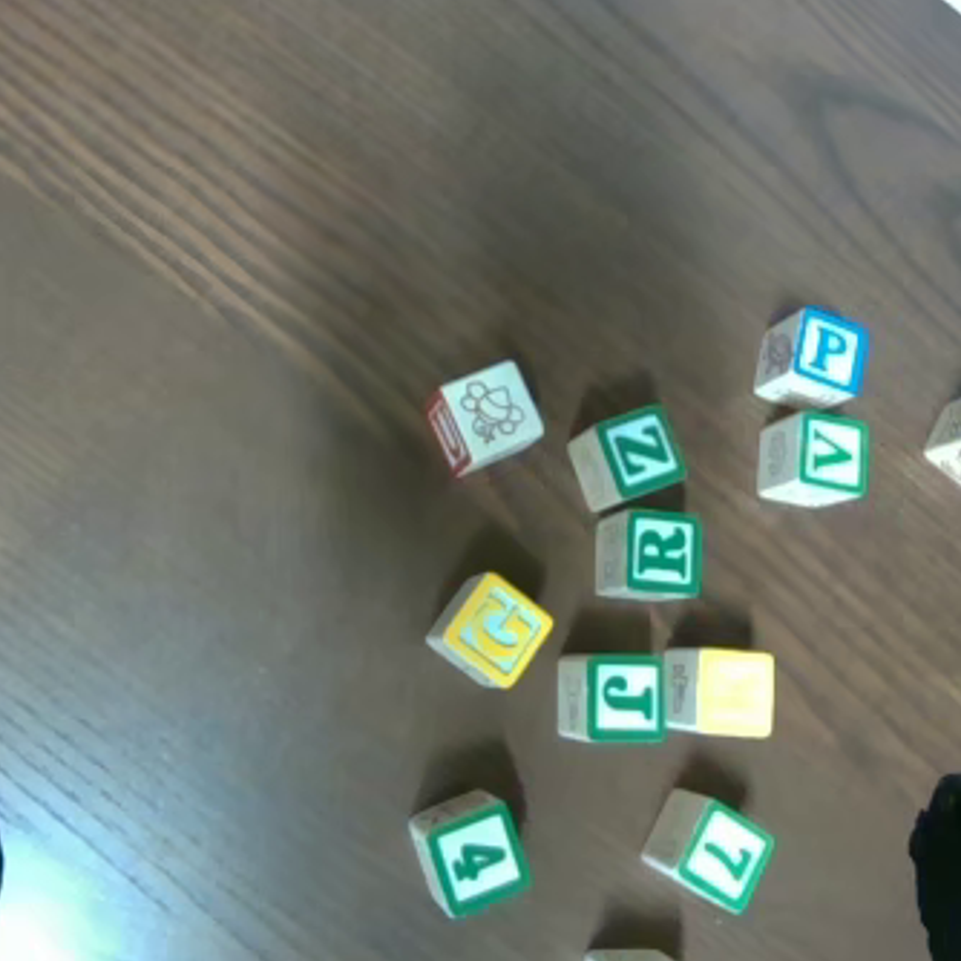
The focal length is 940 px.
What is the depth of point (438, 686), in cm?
34.6
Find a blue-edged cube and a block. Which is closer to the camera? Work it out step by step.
Blue-edged cube: at (809, 358), depth ≈ 36.9 cm
Block: at (490, 628), depth ≈ 32.3 cm
Compare the depths: 32.3 < 36.9
Closer: block
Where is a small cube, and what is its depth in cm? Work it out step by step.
Location: (464, 835)
Edges: (425, 871), (516, 835)
Apparent size = √((516 − 425)² + (871 − 835)²) = 98 px
Physical size ≈ 3.2 cm
Depth = focal length × physical size ÷ apparent size = 940 × 3.2 ÷ 98 = 30.7 cm
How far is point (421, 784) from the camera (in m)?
0.339
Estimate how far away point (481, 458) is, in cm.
33.2
